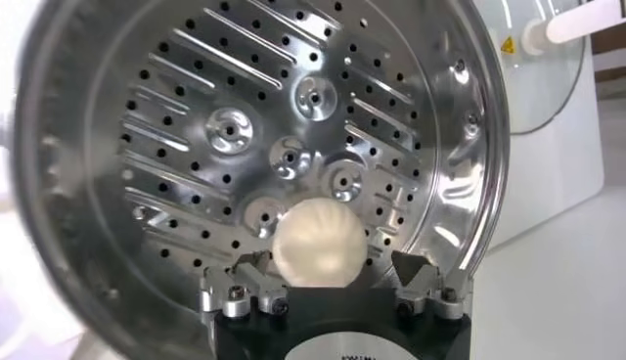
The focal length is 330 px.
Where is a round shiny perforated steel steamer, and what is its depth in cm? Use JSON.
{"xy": [209, 112], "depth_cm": 23.6}
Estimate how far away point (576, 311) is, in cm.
37.1
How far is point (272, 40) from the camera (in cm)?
24.3
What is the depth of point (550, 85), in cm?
55.9
